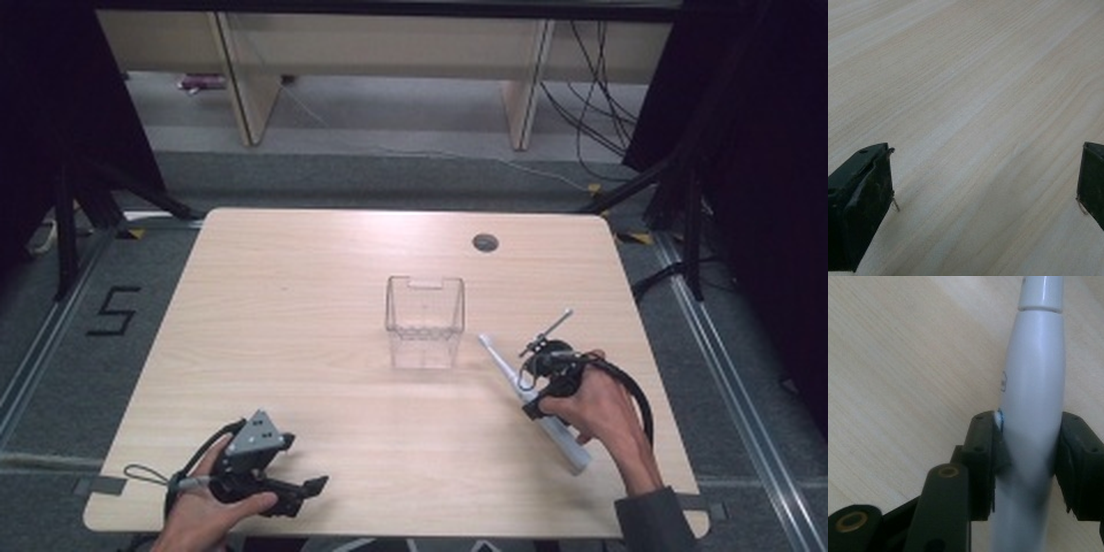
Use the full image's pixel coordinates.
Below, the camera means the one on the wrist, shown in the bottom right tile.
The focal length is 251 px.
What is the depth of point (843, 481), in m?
0.14
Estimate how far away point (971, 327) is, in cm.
13.6
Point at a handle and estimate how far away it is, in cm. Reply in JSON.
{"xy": [1036, 363], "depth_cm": 8.1}
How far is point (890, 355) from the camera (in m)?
0.14
